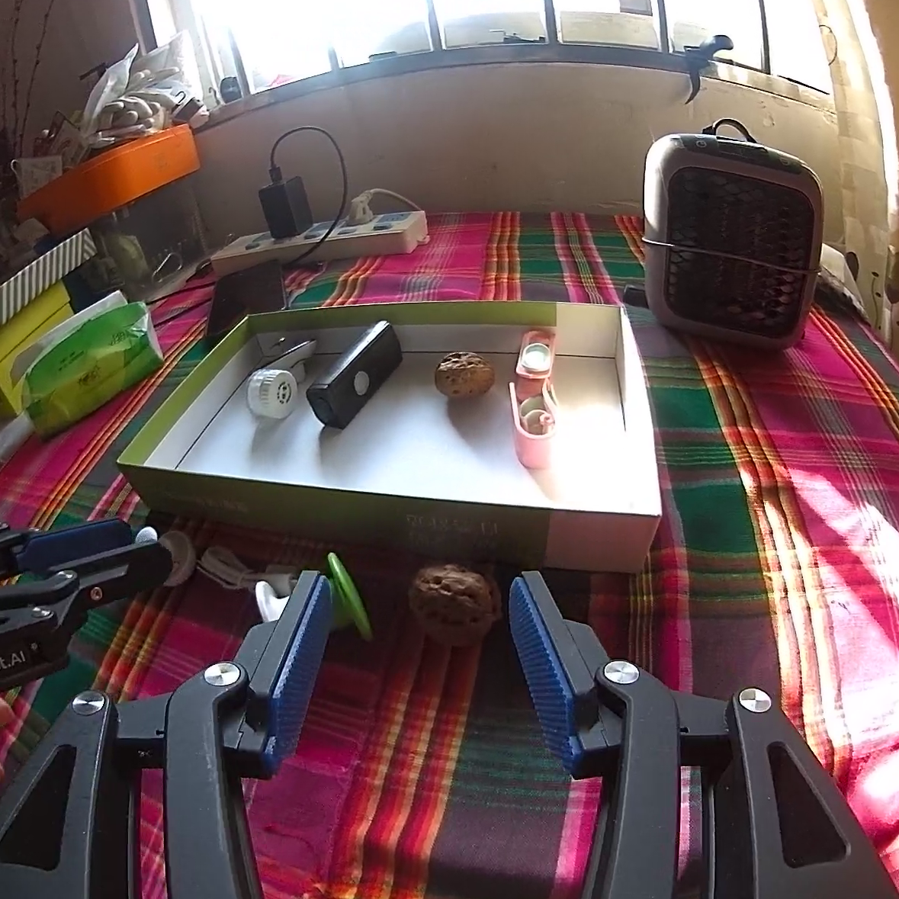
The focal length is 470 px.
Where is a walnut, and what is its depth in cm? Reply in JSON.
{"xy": [463, 374], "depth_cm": 22.6}
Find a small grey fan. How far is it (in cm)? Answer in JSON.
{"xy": [730, 210], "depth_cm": 19.2}
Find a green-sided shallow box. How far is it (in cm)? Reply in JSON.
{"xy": [425, 474], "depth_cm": 21.2}
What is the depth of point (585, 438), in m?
0.211
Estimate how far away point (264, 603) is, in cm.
14.3
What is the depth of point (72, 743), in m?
0.052
